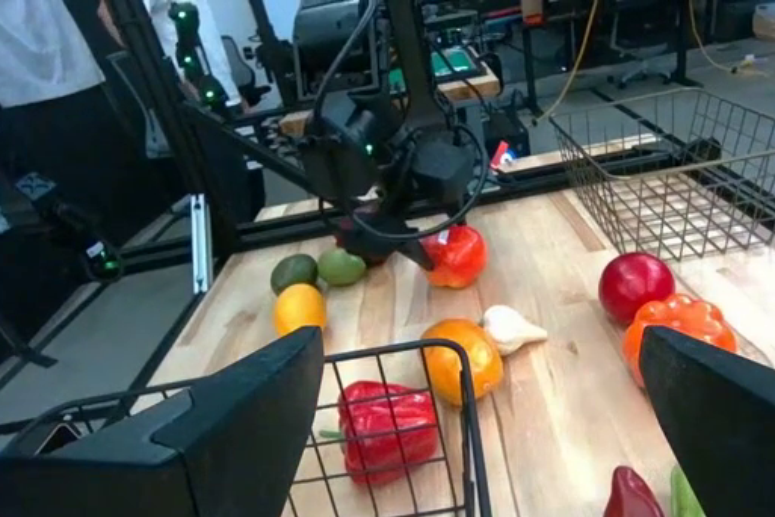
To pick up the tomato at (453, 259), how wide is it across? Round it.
Around 7 cm, I'd say.
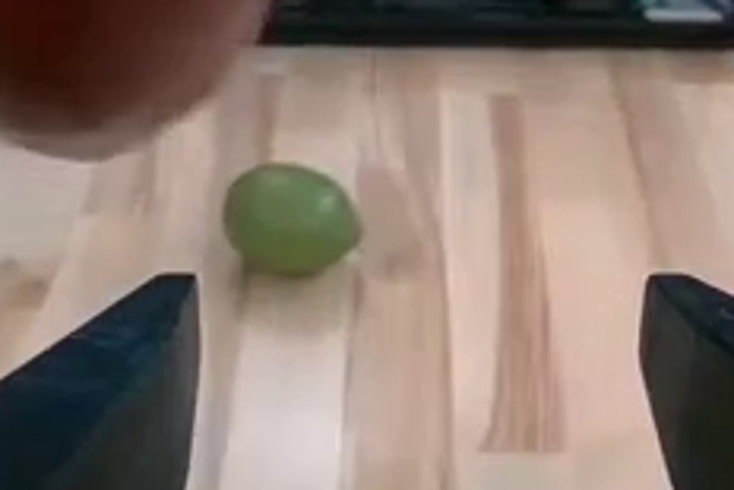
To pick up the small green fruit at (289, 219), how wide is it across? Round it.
Around 6 cm, I'd say.
